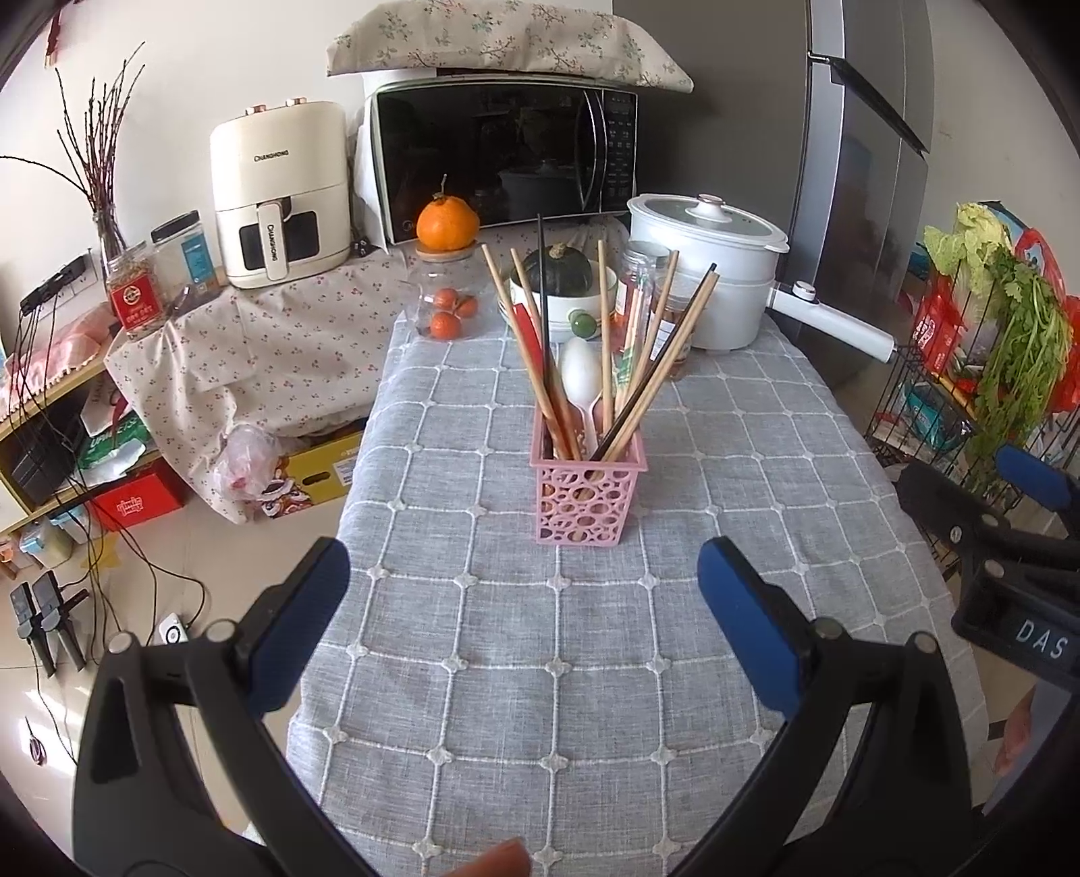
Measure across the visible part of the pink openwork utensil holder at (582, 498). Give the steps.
Physical span ≈ 6.8 cm
Opposite edges: (536, 476), (635, 485)
Apparent span = √((635 - 536)² + (485 - 476)²) = 99 px
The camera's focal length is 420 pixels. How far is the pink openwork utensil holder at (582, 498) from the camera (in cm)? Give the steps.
Distance from the camera = focal length × physical span / apparent span = 420 × 6.8 / 99 = 28.8 cm
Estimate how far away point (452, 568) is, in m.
0.310
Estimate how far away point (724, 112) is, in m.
0.552
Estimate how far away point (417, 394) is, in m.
0.468
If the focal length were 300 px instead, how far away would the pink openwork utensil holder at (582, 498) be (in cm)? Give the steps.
Distance from the camera = focal length × physical span / apparent span = 300 × 6.8 / 99 = 20.6 cm
